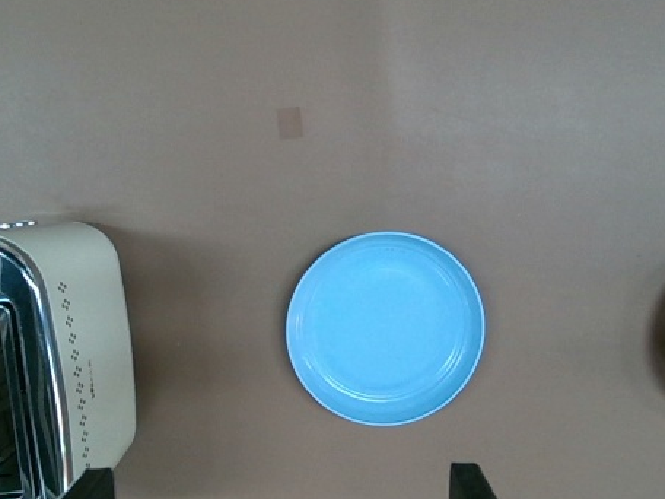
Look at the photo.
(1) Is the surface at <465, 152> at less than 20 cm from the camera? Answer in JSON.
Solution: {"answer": false}
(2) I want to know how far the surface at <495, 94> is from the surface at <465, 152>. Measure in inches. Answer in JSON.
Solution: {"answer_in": 2.5}
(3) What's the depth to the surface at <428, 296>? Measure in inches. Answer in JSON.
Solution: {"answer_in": 22.6}
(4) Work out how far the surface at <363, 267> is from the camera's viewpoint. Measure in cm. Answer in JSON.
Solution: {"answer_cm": 56.7}
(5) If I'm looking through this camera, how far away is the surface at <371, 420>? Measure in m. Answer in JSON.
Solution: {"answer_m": 0.574}
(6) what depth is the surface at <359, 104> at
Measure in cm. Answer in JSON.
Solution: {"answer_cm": 55.8}
